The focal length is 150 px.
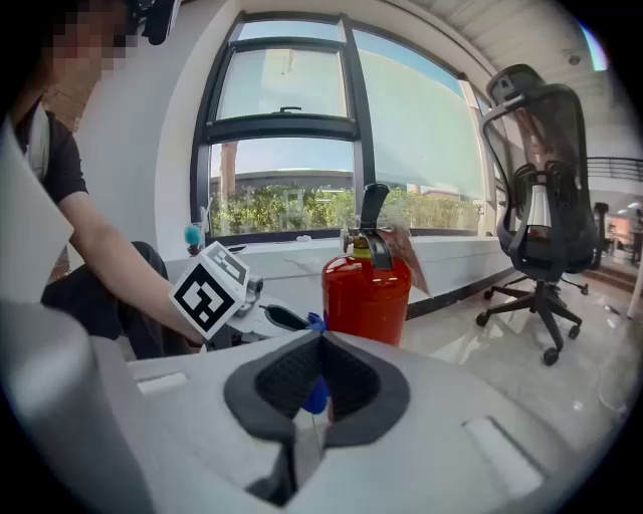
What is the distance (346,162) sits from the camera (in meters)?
0.828

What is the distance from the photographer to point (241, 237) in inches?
28.60

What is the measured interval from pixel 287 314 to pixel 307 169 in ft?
2.730

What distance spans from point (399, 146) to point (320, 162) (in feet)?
1.898

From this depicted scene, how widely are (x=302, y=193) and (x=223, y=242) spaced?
0.510m

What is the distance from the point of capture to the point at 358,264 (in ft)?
0.596

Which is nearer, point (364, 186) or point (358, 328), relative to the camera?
point (358, 328)

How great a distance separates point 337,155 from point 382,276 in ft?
2.971

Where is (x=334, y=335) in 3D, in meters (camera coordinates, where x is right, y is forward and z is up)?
(0.007, 0.097, -0.054)

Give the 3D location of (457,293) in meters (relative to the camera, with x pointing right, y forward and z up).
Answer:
(0.815, 0.730, -0.224)

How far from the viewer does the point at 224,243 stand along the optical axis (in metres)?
0.711

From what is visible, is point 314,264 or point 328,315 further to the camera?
point 314,264

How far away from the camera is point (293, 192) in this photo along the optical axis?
2.653 feet

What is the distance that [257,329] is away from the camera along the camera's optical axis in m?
0.151

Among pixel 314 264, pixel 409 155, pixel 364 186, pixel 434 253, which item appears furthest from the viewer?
pixel 409 155

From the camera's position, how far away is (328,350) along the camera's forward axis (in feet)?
0.307

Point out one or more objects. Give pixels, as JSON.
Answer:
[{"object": "black office chair", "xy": [544, 221]}]

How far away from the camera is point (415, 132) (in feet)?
2.762
